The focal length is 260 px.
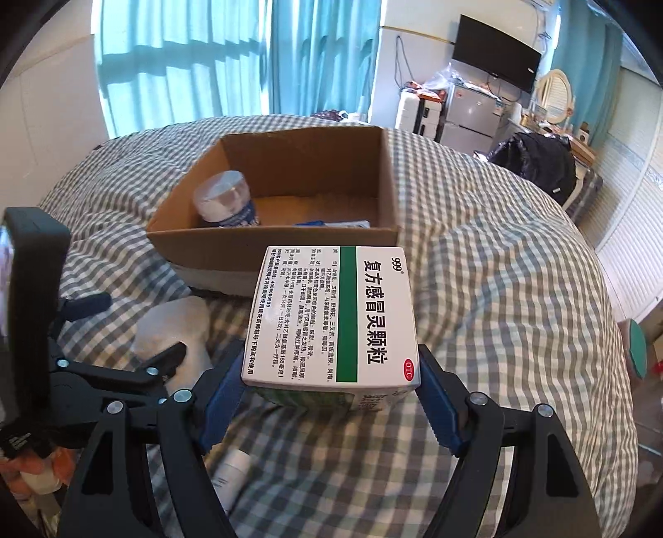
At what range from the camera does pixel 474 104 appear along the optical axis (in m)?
1.26

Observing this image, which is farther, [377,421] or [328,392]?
[377,421]

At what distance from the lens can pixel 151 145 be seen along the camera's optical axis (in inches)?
20.51

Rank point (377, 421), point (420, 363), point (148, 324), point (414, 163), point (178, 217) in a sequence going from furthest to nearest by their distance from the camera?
point (414, 163) → point (178, 217) → point (148, 324) → point (377, 421) → point (420, 363)

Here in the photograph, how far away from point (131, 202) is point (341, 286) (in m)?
0.40

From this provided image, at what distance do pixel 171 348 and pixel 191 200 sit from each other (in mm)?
174

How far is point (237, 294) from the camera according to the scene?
24.9 cm

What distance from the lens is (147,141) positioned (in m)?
0.53

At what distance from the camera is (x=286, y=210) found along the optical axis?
34.6 cm

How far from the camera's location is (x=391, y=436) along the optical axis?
14.8cm

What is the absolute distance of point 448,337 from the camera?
0.756ft

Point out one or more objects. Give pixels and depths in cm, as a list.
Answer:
- open brown cardboard box [285,194]: 36.5 cm
- white-and-green cardboard medicine box [331,318]: 11.4 cm

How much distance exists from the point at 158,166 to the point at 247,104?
5.606 ft

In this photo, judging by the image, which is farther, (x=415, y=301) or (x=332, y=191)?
(x=332, y=191)

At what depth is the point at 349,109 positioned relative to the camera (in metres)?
1.93

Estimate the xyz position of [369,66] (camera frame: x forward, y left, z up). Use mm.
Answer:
(1552, -321, 1749)

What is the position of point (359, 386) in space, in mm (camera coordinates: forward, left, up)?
(95, -11, -43)

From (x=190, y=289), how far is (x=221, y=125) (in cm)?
50.1
